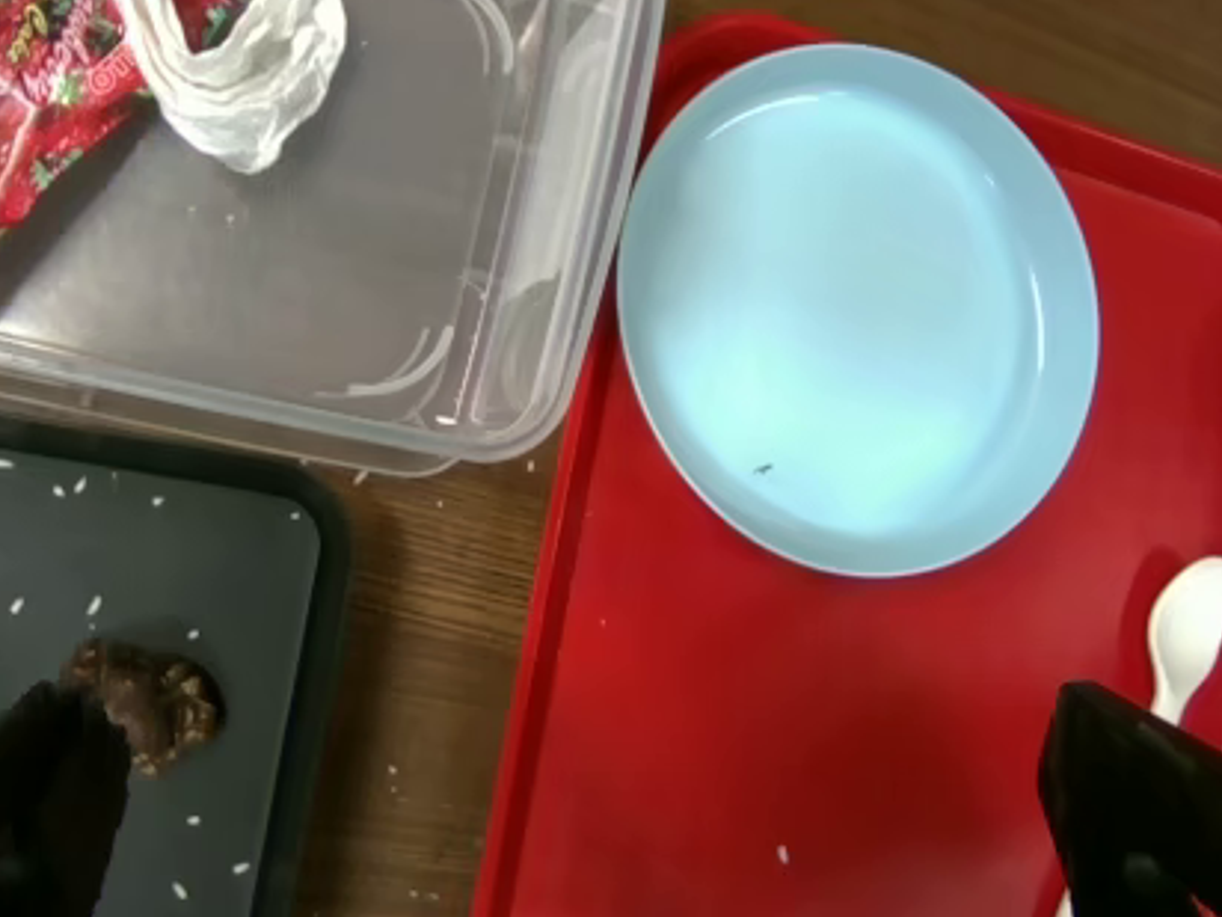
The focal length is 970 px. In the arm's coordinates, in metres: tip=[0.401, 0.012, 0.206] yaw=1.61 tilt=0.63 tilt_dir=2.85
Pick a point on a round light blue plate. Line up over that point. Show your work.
Round light blue plate: pixel (861, 283)
Going straight down, the gripper lands at: (417, 589)
Error right in the image ≈ 0.154 m
Error up in the image ≈ 0.109 m
Image right, in the arm's axes = (cos(yaw), sin(yaw)) = (cos(1.61), sin(1.61)) = (-0.039, 0.999)
Image up, in the arm's axes = (-sin(yaw), cos(yaw)) = (-0.999, -0.039)
Move = error right × image right + error up × image up = 0.154 × (-0.039, 0.999) + 0.109 × (-0.999, -0.039) = (-0.115, 0.150) m
Target = tip + move = (0.401, 0.012) + (-0.115, 0.150) = (0.286, 0.162) m
Length of the move = √((-0.115)² + 0.150²) = 0.189 m
Lined up to begin with (within 0.02 m)? 0.189 ≥ 0.02, so no
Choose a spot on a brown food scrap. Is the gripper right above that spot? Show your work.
Brown food scrap: pixel (155, 689)
Going straight down, the gripper lands at: (417, 589)
Error right in the image ≈ -0.073 m
Error up in the image ≈ -0.027 m
Image right, in the arm's axes = (cos(yaw), sin(yaw)) = (cos(1.61), sin(1.61)) = (-0.039, 0.999)
Image up, in the arm's axes = (-sin(yaw), cos(yaw)) = (-0.999, -0.039)
Move = error right × image right + error up × image up = -0.073 × (-0.039, 0.999) + (-0.027) × (-0.999, -0.039) = (0.030, -0.072) m
Target = tip + move = (0.401, 0.012) + (0.030, -0.072) = (0.431, -0.060) m
Length of the move = √(0.030² + (-0.072)²) = 0.078 m
Lined up (within 0.02 m)? 0.078 ≥ 0.02, so no
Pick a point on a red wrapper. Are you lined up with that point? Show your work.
Red wrapper: pixel (31, 87)
Going straight down, the gripper lands at: (417, 589)
Error right in the image ≈ -0.117 m
Error up in the image ≈ 0.142 m
Image right, in the arm's axes = (cos(yaw), sin(yaw)) = (cos(1.61), sin(1.61)) = (-0.039, 0.999)
Image up, in the arm's axes = (-sin(yaw), cos(yaw)) = (-0.999, -0.039)
Move = error right × image right + error up × image up = -0.117 × (-0.039, 0.999) + 0.142 × (-0.999, -0.039) = (-0.137, -0.122) m
Target = tip + move = (0.401, 0.012) + (-0.137, -0.122) = (0.264, -0.110) m
Length of the move = √((-0.137)² + (-0.122)²) = 0.183 m
Lined up (within 0.02 m)? 0.183 ≥ 0.02, so no
